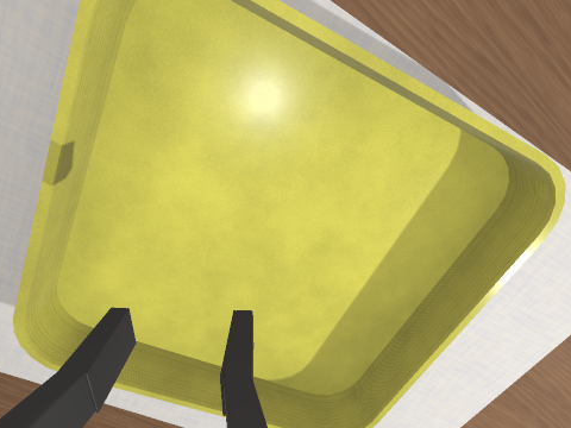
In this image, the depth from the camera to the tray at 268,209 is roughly 17.7 cm.
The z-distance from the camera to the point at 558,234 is 19.9 cm.
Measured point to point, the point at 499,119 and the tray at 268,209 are 12.5 cm apart.
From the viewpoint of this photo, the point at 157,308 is 19.9 cm away.
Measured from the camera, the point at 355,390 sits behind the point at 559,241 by 3.2 cm.
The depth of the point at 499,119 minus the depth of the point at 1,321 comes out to -3.1 cm.
